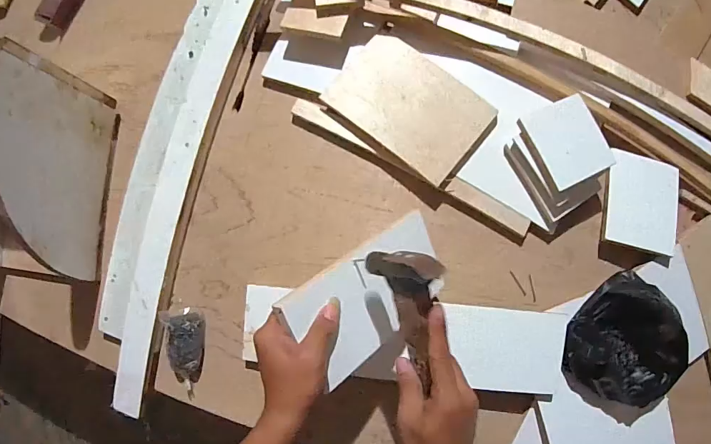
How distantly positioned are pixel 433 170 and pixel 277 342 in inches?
12.58

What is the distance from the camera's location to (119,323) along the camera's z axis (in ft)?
2.030

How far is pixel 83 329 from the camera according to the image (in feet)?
2.142

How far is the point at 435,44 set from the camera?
1.982 ft

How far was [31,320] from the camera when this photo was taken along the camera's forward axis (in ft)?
2.165

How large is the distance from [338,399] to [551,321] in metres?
0.360

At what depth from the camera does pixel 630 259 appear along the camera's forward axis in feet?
1.872

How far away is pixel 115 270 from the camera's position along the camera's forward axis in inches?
25.21

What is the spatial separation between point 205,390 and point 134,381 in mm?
117

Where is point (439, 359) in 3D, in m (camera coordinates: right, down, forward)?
(0.078, 0.124, 0.382)

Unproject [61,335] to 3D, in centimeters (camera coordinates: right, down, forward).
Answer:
(-53.9, 19.1, 65.3)

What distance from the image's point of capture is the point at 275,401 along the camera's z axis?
391 millimetres

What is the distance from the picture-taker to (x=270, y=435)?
0.371 metres

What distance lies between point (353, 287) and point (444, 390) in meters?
0.153

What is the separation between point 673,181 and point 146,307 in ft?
2.778

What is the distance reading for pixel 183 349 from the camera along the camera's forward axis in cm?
60.3

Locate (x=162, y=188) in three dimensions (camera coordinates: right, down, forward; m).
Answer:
(-0.293, -0.058, 0.626)
